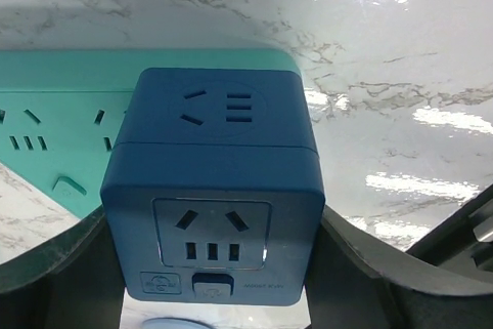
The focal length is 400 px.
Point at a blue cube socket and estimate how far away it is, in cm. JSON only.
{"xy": [214, 194], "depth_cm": 10.1}
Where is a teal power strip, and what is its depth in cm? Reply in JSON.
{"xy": [43, 112], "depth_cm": 16.2}
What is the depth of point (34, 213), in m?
0.30
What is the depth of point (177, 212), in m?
0.11
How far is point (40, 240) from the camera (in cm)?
33.7
